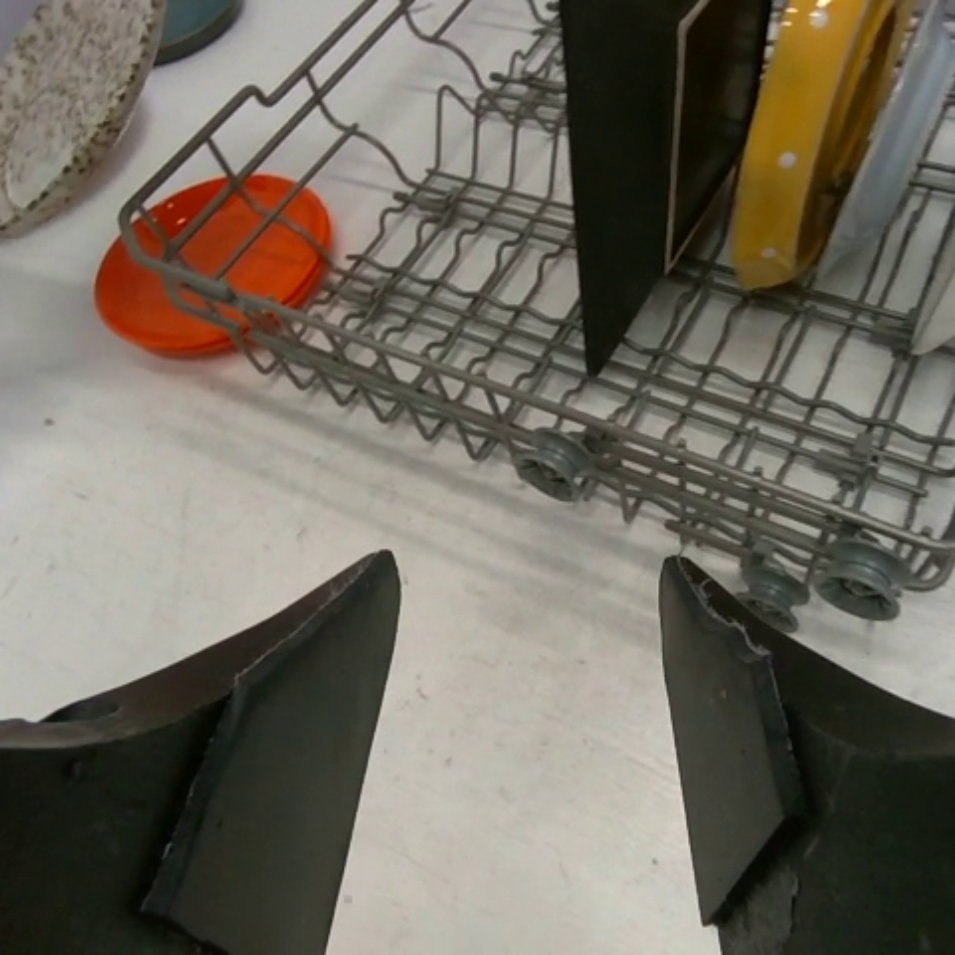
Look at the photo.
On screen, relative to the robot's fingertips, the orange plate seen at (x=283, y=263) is higher.
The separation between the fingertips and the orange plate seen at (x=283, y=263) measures 41 cm.
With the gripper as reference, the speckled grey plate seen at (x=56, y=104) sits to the left.
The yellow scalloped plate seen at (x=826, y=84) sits 29 cm from the camera.
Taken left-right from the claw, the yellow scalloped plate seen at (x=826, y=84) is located 11 cm to the right.
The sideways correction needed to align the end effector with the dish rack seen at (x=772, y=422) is 11 cm to the right.
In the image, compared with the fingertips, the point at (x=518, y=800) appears lower.
